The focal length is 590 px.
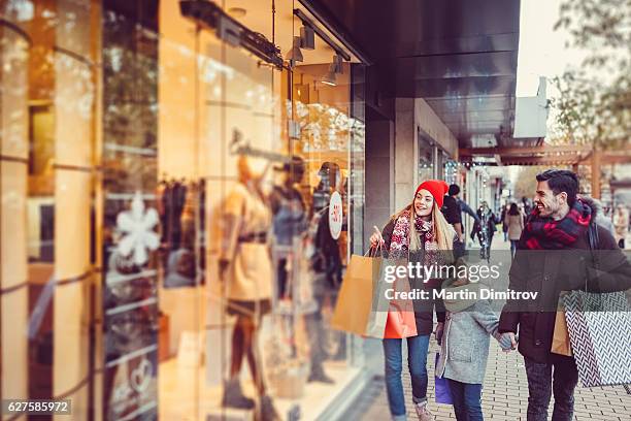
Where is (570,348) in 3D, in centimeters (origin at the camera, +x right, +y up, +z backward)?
(137, -74, -315)

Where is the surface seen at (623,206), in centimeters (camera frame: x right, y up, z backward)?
(168, 2, -321)

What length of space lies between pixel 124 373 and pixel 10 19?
1.49 m

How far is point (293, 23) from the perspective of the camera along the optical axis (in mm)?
4719

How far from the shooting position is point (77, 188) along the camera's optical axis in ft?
7.80

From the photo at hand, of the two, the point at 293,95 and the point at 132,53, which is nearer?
the point at 132,53

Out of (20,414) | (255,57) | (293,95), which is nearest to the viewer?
(20,414)

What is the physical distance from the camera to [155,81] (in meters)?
2.58

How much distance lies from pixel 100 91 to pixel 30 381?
1.19 meters

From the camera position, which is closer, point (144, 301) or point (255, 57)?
point (144, 301)

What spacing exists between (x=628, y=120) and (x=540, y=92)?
2.06 feet

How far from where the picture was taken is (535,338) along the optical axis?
3279mm

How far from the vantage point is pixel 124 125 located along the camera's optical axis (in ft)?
8.27

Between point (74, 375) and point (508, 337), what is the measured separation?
228 centimetres

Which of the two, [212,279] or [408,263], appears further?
[408,263]

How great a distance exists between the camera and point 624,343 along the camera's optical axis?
3160 millimetres

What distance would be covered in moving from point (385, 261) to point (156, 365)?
145 cm

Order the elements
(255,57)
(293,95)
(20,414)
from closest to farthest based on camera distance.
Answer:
(20,414) → (255,57) → (293,95)

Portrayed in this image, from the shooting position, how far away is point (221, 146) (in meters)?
2.62

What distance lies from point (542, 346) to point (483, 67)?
229 centimetres

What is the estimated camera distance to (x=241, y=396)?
272 cm

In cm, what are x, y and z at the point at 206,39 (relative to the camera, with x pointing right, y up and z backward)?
(-49, 76, -262)

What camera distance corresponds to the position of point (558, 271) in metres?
3.26
